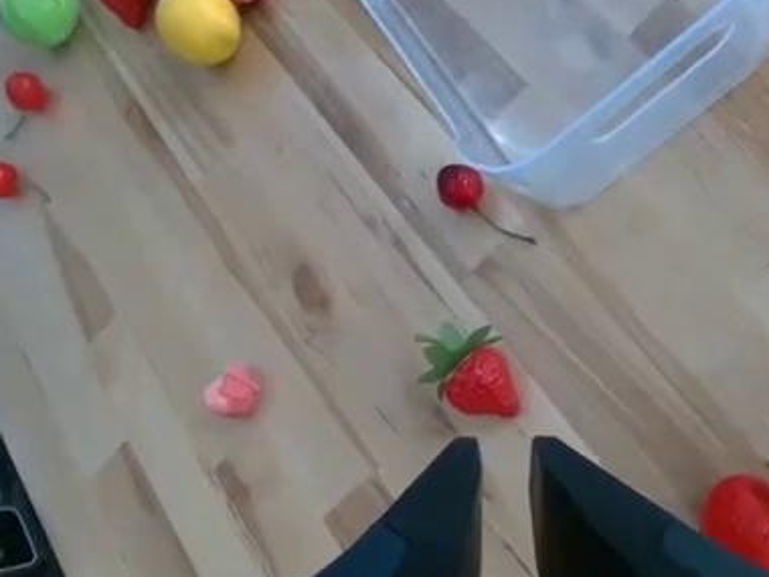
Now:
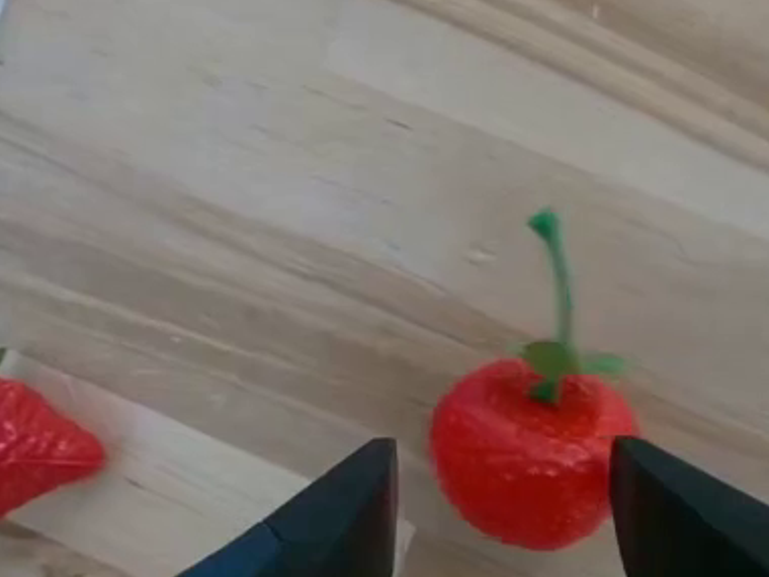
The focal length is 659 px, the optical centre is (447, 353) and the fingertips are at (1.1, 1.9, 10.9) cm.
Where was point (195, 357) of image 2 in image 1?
[592, 391]
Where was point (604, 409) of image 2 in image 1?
out of view
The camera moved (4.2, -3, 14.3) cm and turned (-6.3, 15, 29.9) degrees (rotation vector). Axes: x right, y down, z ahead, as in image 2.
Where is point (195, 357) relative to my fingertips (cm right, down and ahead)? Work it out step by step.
Match in image 1: (592, 391)
Lens distortion: small
Corrected for the turn = (592, 391) rotated by (6.3, -15, -29.9) degrees = (406, 289)
Parallax in x = 406 - 195 = 211 px
Pixels from centre = 406 - 447 = -41 px
Depth = (focal length * move right - pixels from centre * move ahead) / parallax = (659 * 4.2 - (-41) * 14.3) / 211 = (2767.8 - (-586.3)) / 211 = 3354.1 / 211 = 15.9 cm
Right of the camera = (x - centre x) * depth / focal length = (195 - 447) * 15.9 / 659 = -6.1 cm
Down from the camera = (y - centre y) * depth / focal length = (357 - 353) * 15.9 / 659 = 0.1 cm
Offset = (right, down, depth) - fingertips = (-6.1, 0.1, 15.9) - (1.1, 1.9, 10.9) = (-7.2, -1.8, 5.0) cm
Would closing now pinch that exact spot? no
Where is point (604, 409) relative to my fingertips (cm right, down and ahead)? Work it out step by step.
Match in image 1: out of view, so can't triangulate
Estimated depth ≈ 12.9 cm
Right of the camera = (x - centre x) * depth / focal length = (604 - 447) * 12.9 / 659 = 3.1 cm
Down from the camera = (y - centre y) * depth / focal length = (409 - 353) * 12.9 / 659 = 1.1 cm
Offset = (right, down, depth) - fingertips = (3.1, 1.1, 12.9) - (1.1, 1.9, 10.9) = (2.0, -0.8, 2.0) cm
Would closing now pinch that exact spot? no
